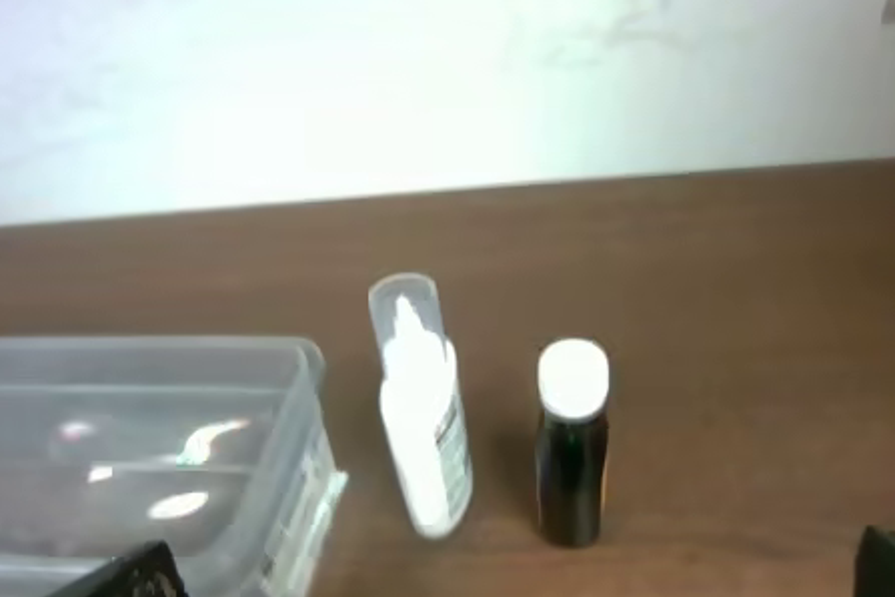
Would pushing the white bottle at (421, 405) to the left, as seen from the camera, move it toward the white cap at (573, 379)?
no
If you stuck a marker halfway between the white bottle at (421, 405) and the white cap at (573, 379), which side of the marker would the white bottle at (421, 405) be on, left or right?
left
